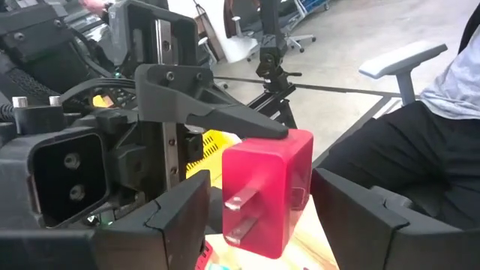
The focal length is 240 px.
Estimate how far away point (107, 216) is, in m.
0.538
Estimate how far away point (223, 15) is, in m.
4.110
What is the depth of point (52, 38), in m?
0.164
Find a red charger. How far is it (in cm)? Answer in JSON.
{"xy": [265, 164], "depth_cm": 9.3}
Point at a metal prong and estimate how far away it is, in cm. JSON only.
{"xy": [235, 235], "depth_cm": 9.1}
